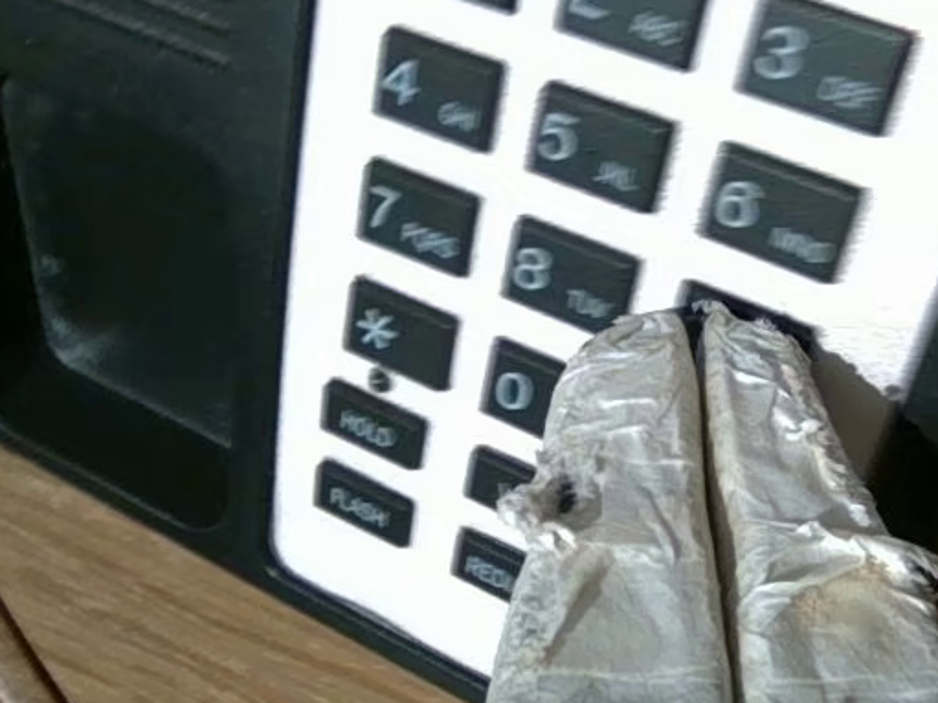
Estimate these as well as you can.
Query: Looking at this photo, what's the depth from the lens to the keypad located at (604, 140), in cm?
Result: 11.9 cm
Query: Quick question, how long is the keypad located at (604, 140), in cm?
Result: 1.4 cm
